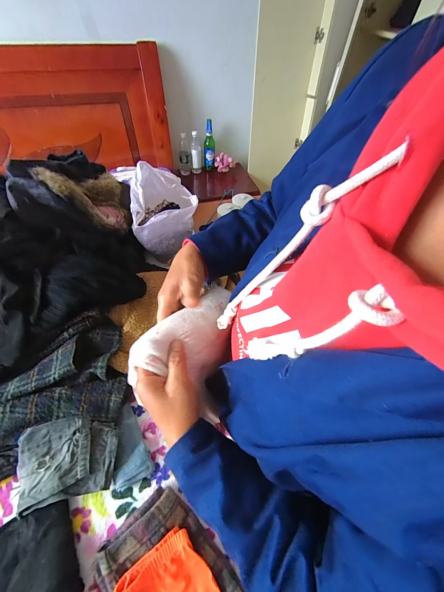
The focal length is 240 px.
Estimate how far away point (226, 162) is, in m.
1.48
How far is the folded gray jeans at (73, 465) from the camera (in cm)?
51.3
